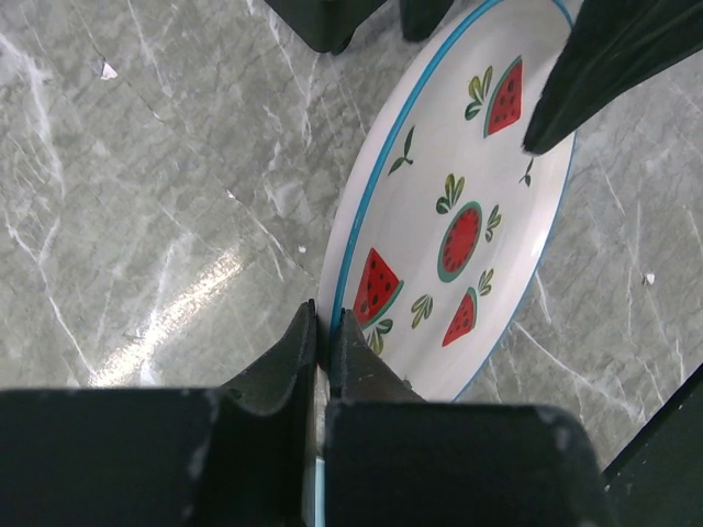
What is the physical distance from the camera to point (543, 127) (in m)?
0.136

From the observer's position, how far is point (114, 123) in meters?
0.260

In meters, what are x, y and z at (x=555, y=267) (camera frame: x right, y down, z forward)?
(0.141, 0.001, 0.293)

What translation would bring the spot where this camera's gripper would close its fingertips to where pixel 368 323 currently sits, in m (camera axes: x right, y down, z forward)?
(0.013, 0.005, 0.023)

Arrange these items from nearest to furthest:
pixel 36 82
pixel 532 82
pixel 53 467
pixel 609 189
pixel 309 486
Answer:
pixel 53 467 → pixel 309 486 → pixel 532 82 → pixel 36 82 → pixel 609 189

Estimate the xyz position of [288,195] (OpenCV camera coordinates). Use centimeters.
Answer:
(-3.9, -4.4, 27.2)

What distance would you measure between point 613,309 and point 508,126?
7.14 inches

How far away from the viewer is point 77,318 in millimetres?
257

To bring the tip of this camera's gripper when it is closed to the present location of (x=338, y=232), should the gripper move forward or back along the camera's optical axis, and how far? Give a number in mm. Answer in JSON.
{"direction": "back", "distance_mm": 28}

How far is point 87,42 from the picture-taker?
258 millimetres

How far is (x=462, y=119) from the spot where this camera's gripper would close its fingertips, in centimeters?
9.0

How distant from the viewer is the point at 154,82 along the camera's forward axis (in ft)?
0.862

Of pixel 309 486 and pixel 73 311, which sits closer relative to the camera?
pixel 309 486

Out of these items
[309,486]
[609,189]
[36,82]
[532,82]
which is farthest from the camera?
[609,189]

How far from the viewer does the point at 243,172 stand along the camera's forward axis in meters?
0.269

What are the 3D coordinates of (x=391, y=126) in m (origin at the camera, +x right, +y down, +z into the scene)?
(0.011, -0.038, 0.116)

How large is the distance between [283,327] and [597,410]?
0.224 metres

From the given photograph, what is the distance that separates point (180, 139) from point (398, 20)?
161 millimetres

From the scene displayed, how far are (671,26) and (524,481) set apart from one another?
0.140 meters

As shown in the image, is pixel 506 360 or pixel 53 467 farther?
pixel 506 360

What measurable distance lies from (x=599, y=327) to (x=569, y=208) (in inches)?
3.38

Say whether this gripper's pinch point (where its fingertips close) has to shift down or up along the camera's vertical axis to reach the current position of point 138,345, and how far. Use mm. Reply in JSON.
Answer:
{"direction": "down", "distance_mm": 31}

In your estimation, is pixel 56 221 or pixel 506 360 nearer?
pixel 56 221

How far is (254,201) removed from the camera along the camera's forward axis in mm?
270

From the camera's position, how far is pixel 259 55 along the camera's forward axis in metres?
0.270

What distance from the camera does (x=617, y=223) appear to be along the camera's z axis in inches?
11.78

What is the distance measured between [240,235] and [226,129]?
0.220ft
